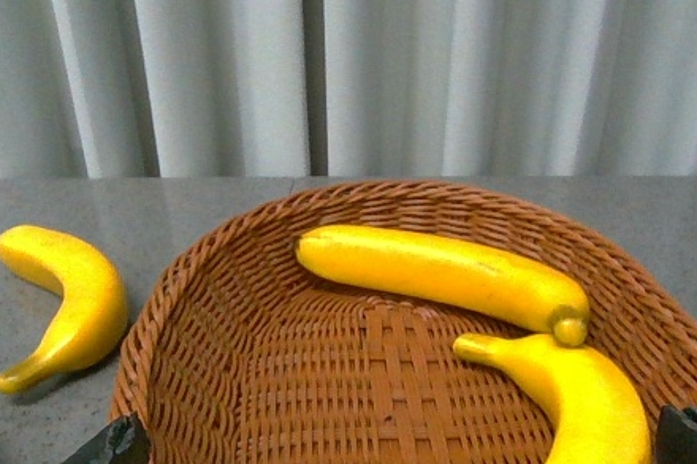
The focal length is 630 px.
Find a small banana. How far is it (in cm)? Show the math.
Position in the image: (509, 285)
Endpoints: (305, 234), (587, 312)
Size in pixels = sqrt((587 - 305)^2 + (312 - 234)^2) = 293 px
Actual size: about 17.5 cm
Depth = focal length * actual size / size in pixels = 630 * 17.5 / 293 = 37.6 cm
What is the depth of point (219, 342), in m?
0.34
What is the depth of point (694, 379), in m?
0.26
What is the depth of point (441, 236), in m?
0.42
